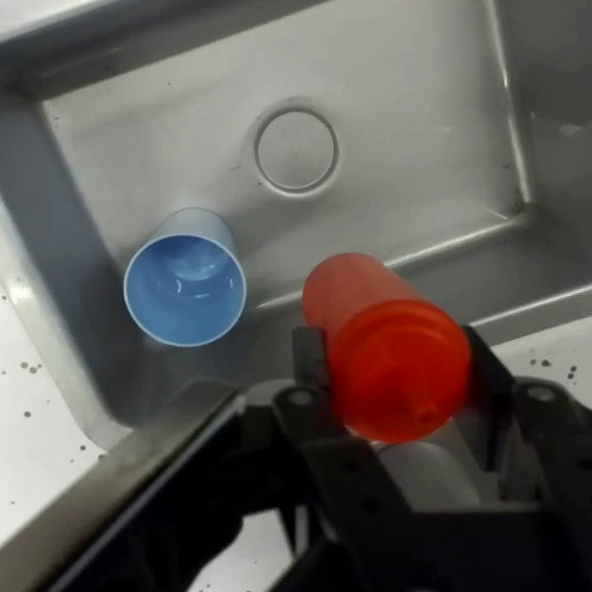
Question: What's the grasp width for the round drain in millimeters? Roughly is fine.
Answer: 38 mm

Question: The metal sink or the light-blue cup, farther from camera?
Answer: The light-blue cup

Question: Tell which is farther away: the small red sauce bottle or the round drain.
Answer: The round drain

